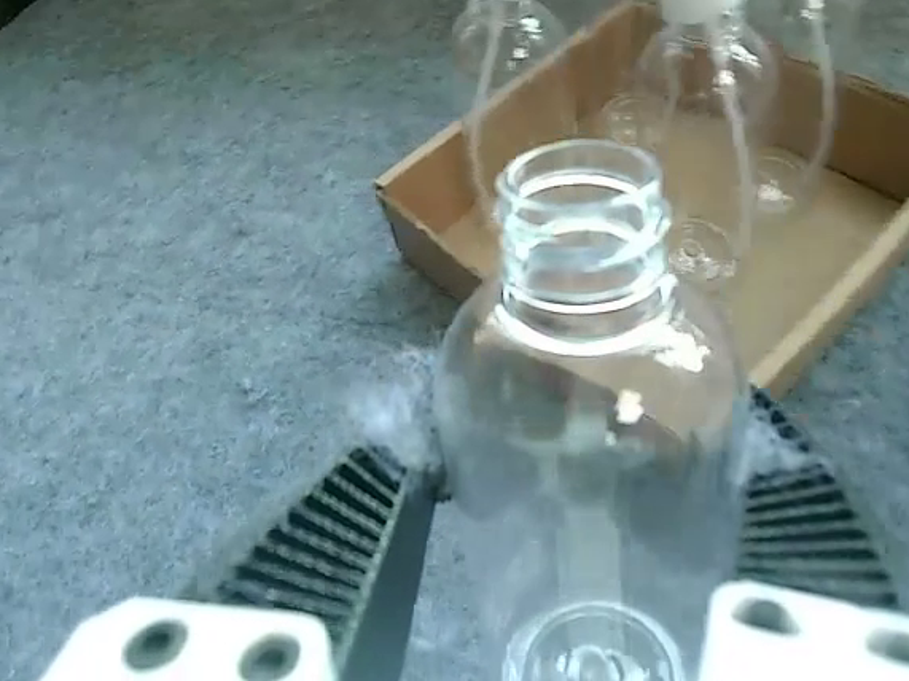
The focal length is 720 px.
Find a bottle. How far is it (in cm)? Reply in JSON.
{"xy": [589, 390], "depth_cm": 9.9}
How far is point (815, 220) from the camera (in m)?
0.276
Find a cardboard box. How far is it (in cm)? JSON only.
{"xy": [903, 155], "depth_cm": 26.2}
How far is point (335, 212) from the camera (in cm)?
32.4
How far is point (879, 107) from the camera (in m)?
0.259
